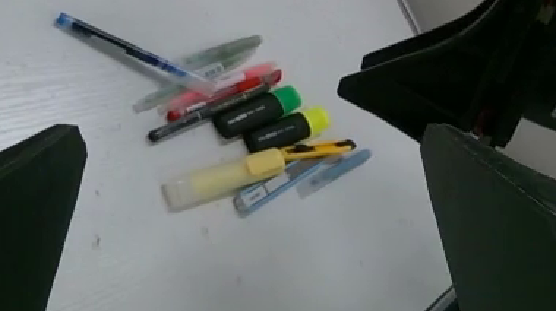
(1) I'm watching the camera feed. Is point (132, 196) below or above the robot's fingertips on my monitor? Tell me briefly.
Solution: In the 2D image, point (132, 196) is below the robot's fingertips.
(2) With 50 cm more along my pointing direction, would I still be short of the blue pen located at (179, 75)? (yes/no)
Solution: no
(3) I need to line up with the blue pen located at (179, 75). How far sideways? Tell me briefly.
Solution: Roughly 7.4 cm left.
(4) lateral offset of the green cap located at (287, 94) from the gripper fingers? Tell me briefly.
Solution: Should be 2.1 cm right.
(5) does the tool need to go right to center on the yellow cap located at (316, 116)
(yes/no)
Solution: yes
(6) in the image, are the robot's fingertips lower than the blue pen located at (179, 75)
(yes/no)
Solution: Yes.
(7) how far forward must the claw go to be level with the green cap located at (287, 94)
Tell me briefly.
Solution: Still 25.5 cm.
